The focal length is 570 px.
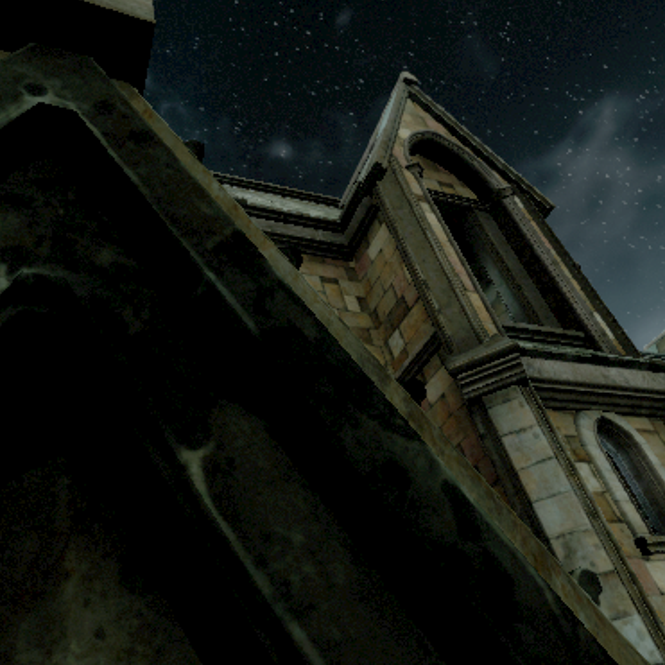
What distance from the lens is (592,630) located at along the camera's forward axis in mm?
1127

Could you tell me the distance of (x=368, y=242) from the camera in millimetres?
12256

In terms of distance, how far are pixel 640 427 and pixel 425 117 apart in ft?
28.9

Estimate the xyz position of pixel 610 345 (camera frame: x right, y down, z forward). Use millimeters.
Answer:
(4699, 279, 10575)

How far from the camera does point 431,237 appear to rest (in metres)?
10.5

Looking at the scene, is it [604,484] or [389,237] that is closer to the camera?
[604,484]

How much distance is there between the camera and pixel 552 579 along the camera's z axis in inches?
46.2

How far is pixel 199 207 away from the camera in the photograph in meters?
1.47

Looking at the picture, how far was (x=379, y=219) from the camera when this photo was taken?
12.0m

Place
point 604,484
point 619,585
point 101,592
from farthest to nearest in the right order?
point 604,484 → point 619,585 → point 101,592

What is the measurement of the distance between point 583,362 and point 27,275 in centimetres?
933

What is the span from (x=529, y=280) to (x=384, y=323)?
3188 mm

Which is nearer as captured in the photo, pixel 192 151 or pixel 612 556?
pixel 192 151

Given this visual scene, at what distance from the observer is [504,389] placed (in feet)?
26.2

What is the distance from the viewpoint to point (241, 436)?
1.19 m

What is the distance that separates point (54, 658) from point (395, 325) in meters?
10.1

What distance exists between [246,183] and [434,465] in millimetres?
16280

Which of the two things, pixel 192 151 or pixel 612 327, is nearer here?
pixel 192 151

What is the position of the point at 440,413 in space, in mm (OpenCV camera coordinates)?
(1698, 1343, 9506)

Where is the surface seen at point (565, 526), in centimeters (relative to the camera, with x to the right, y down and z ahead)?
(264, 225, 677)

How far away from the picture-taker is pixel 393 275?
36.9 ft

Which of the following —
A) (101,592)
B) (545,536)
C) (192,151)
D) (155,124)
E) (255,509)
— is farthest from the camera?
(545,536)

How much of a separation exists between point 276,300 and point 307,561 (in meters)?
0.59
